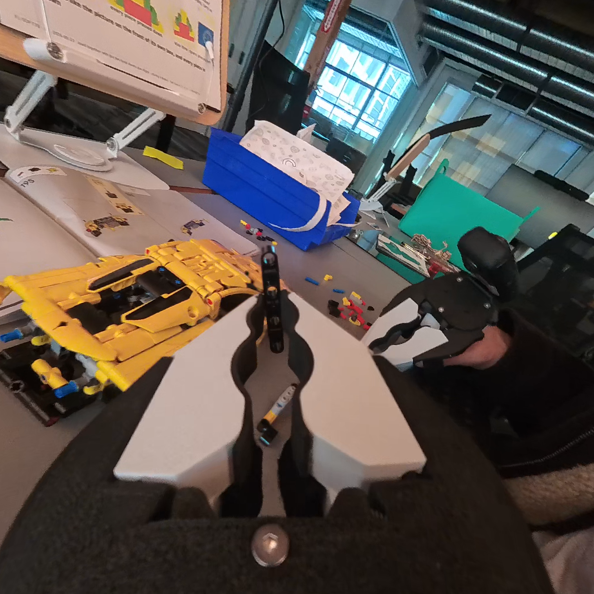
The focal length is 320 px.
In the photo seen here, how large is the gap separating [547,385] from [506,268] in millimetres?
219

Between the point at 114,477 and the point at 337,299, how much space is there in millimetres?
457

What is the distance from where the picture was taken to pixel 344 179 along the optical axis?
28.12 inches

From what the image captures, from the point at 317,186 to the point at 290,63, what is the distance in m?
1.145

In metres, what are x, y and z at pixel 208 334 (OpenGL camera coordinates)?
(-0.030, -0.013, -0.102)

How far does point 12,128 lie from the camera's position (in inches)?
15.78

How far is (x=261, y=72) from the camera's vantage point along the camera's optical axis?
1.321 meters

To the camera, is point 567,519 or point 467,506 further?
point 567,519

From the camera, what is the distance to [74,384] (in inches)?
6.21

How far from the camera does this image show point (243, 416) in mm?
73

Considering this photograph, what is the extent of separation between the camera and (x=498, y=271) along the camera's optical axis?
283 mm

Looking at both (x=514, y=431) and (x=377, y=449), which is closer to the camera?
(x=377, y=449)

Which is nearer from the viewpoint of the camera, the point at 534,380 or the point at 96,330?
the point at 96,330

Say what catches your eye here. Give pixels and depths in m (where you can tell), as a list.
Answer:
- black beam (273, 303): 0.140 m
- yellow car (129, 307)

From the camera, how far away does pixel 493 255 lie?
10.88 inches

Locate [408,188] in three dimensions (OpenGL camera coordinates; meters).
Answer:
(1.441, 1.387, -4.394)

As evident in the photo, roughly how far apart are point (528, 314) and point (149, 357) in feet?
4.521

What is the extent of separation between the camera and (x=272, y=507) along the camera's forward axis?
185 millimetres
